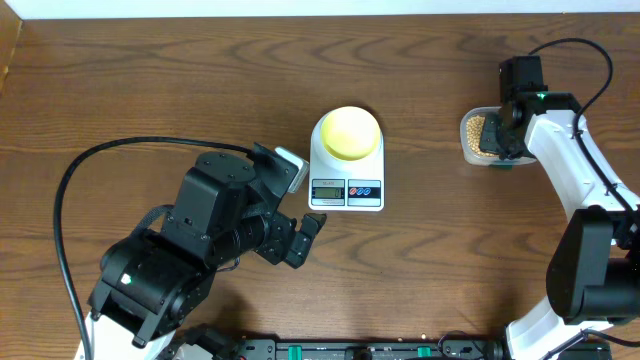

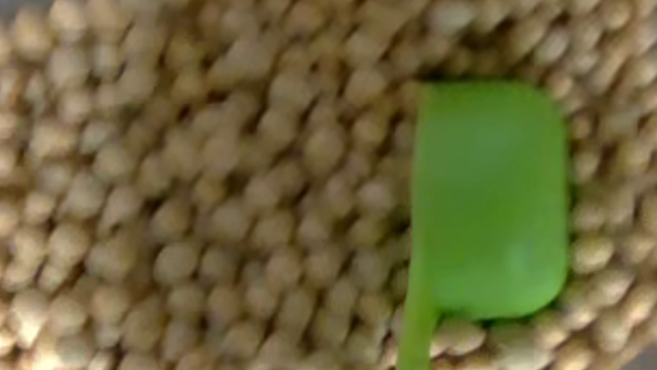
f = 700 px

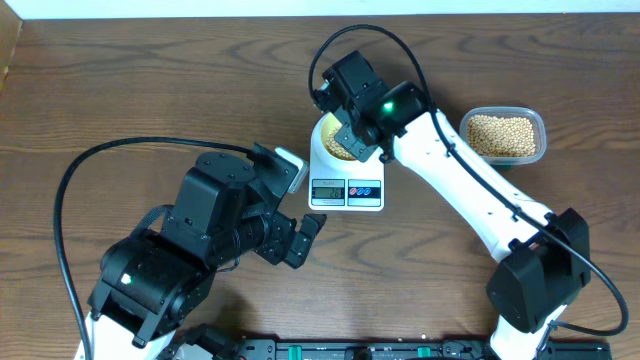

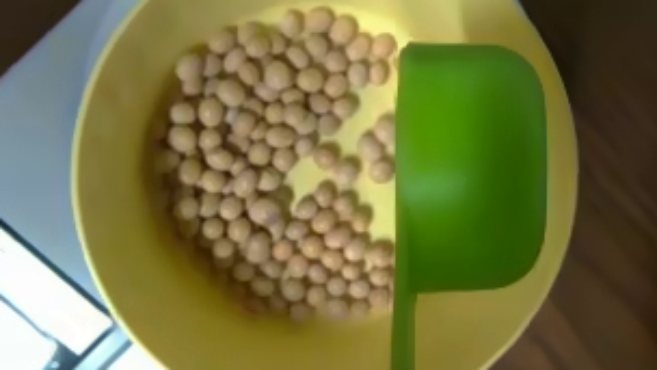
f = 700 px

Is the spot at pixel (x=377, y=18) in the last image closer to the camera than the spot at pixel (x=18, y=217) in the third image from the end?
no
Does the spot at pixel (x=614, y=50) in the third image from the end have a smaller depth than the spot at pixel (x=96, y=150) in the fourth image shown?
yes
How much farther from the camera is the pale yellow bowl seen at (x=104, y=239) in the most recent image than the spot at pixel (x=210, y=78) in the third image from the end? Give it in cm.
4.1 cm
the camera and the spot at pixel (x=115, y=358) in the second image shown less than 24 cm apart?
yes
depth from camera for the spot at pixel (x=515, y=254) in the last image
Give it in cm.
~10.7 cm
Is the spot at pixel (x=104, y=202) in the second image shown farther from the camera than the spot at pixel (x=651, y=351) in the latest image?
no
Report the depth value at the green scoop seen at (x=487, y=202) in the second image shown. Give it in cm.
~10.5 cm
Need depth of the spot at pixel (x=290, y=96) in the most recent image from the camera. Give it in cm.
~19.3 cm
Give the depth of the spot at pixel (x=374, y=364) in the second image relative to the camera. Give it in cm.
~12.1 cm
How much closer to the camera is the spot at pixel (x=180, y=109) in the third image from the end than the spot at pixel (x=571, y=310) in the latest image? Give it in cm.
14.9 cm
